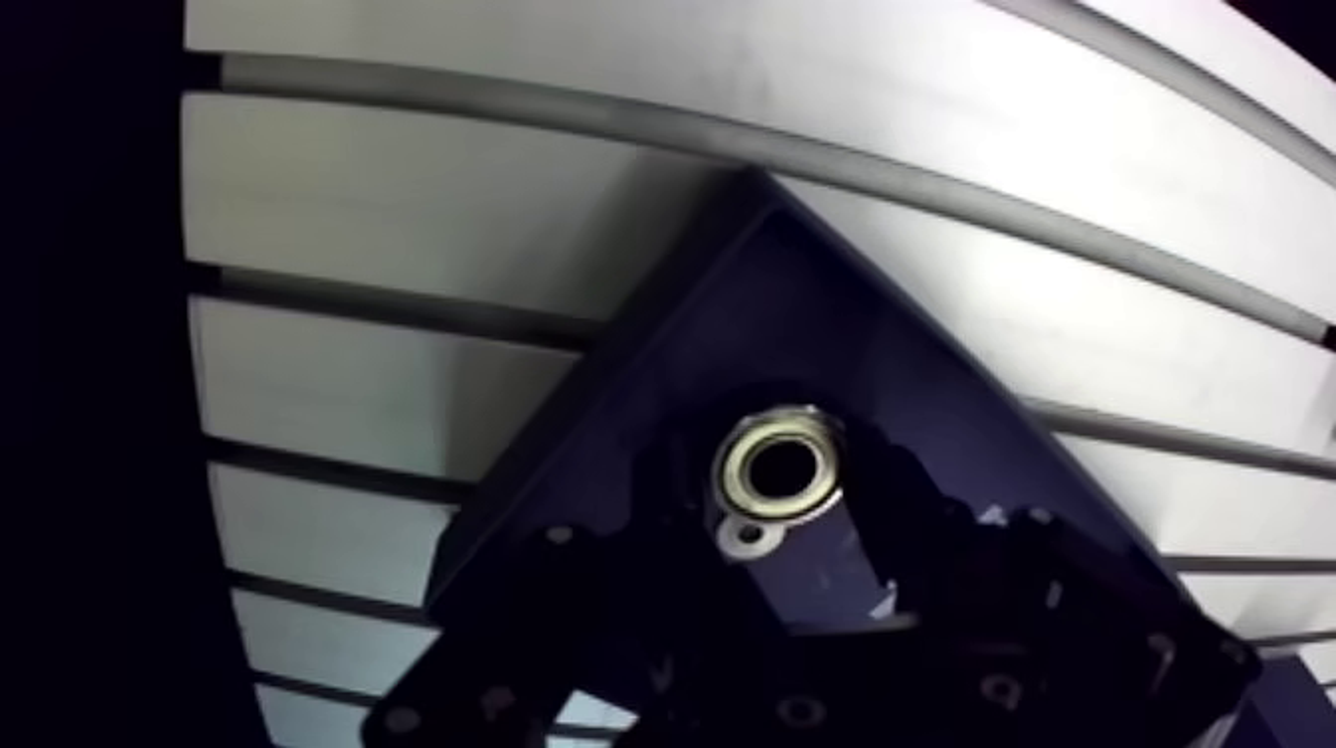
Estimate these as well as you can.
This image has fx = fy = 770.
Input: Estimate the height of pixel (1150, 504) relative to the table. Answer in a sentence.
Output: Its height is 0.0cm.
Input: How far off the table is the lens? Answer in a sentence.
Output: It's 15.6cm up.
